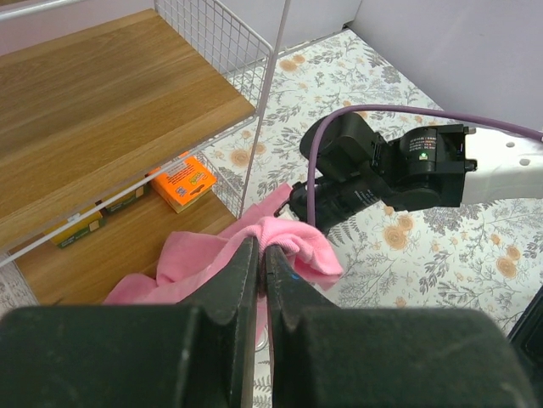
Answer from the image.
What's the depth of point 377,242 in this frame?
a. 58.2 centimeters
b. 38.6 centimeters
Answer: a.
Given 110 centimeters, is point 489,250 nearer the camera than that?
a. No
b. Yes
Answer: b.
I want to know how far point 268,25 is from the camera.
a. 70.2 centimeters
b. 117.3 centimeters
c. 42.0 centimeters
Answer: a.
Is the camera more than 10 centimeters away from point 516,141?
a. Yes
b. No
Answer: a.
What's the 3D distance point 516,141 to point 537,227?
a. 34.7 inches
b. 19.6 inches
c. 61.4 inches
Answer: b.
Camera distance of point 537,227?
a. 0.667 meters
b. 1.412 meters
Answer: a.
